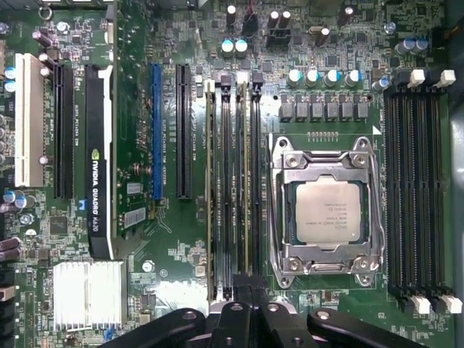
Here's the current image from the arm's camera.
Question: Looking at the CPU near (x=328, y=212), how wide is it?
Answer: roughly 1.7 in

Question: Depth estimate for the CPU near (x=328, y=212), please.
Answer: I'd estimate 7.5 in.

